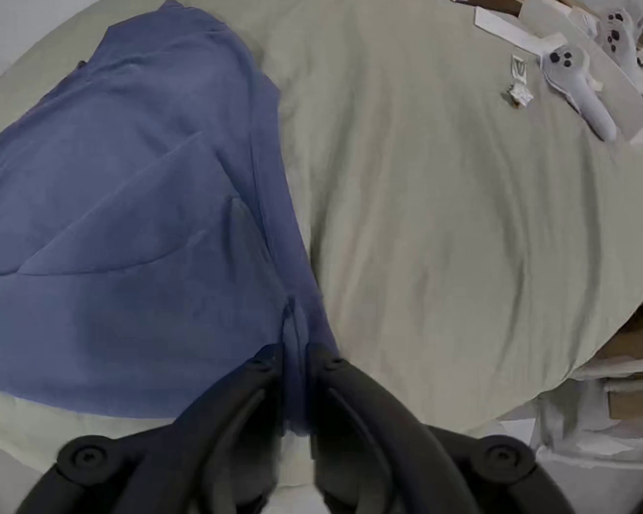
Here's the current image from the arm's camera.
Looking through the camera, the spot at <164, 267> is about 0.138 m away.
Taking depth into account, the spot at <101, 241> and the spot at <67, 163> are 0.106 m apart.
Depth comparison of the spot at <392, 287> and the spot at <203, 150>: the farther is the spot at <203, 150>.
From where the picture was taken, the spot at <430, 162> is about 0.160 m away.
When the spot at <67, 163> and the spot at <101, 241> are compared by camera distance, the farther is the spot at <67, 163>.
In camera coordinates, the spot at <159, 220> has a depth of 0.145 m.
